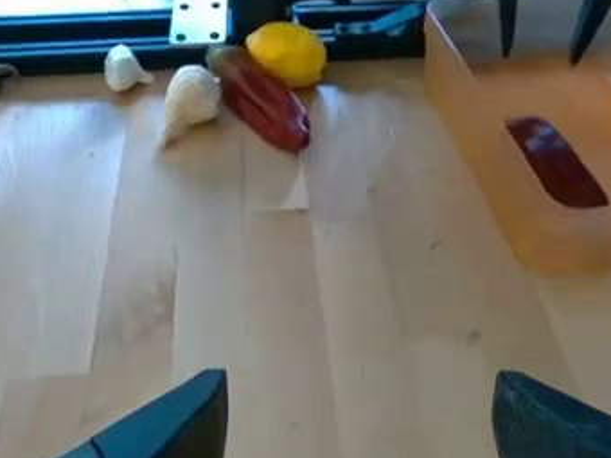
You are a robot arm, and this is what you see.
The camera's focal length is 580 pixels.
Would the lemon at column 283, row 44 go between two walls 42 mm apart?
A) No B) Yes
Answer: A
How far is the lemon at column 283, row 44 from me, looking through this camera?
A) 1401 mm B) 822 mm C) 483 mm
Answer: C
